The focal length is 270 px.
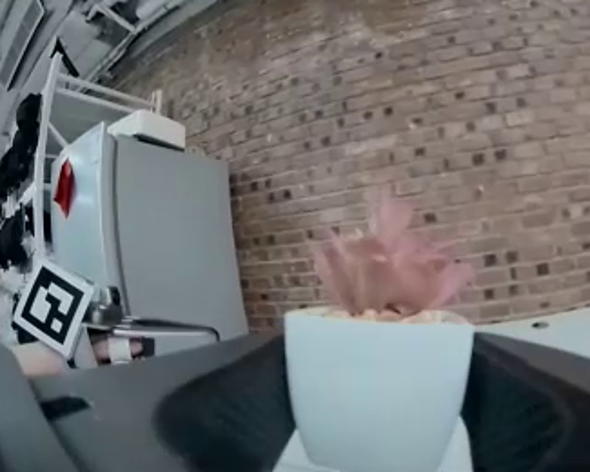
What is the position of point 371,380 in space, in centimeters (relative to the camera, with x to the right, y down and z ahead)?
(2.1, 4.4, 7.8)

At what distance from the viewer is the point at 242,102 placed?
123.5 centimetres

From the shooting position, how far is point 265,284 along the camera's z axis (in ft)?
4.033

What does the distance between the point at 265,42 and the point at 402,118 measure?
79.3cm

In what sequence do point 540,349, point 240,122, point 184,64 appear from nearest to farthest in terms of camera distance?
point 540,349
point 240,122
point 184,64

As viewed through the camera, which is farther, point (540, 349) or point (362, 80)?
point (362, 80)

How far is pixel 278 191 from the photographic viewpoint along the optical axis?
115.5 centimetres

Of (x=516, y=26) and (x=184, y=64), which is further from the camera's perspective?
(x=184, y=64)

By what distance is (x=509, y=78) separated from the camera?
64.8 centimetres

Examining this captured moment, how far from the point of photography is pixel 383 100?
2.933ft

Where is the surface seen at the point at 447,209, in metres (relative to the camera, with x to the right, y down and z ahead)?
(0.506, -0.080, 0.817)

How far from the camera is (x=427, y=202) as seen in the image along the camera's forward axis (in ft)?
2.787

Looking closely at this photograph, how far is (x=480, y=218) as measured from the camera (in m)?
0.762

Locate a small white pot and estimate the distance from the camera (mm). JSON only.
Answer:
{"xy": [380, 393], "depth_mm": 77}

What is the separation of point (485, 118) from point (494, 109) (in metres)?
0.049

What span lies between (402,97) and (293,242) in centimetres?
71.1

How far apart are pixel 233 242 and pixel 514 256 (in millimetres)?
1089

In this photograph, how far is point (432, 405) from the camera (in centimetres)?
7.2
